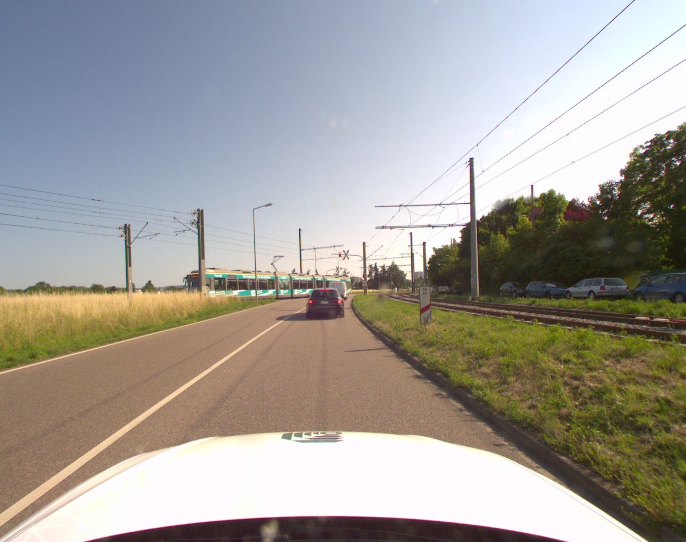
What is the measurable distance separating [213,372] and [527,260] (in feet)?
127

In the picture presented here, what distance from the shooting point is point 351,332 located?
1224 cm

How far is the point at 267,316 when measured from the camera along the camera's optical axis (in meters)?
18.6

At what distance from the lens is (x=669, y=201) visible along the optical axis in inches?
1236

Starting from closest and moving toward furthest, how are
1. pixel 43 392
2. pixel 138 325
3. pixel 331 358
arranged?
pixel 43 392, pixel 331 358, pixel 138 325

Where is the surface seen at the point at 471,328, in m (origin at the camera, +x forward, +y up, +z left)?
(8.11, -1.22, -2.66)

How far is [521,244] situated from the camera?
37269 millimetres

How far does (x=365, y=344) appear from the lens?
9.86 m

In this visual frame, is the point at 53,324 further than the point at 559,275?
No

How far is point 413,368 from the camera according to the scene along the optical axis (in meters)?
6.80

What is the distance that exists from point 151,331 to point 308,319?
6.98m

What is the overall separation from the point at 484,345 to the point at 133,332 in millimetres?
10995

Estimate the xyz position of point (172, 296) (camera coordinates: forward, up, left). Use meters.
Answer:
(21.21, -1.49, 10.31)

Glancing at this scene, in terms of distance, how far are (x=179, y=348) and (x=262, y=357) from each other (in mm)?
2579

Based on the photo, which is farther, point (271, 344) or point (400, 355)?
point (271, 344)

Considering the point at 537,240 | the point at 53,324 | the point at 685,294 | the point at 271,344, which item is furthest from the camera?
the point at 537,240

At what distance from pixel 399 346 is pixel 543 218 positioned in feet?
108

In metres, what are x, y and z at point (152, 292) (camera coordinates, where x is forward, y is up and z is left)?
(21.72, -1.33, 11.80)

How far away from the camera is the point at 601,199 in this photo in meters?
36.5

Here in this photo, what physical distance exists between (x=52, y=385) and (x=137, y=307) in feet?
38.1

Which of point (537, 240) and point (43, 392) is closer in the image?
point (43, 392)

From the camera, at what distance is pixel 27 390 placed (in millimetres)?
5176

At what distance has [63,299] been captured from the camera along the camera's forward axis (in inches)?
607
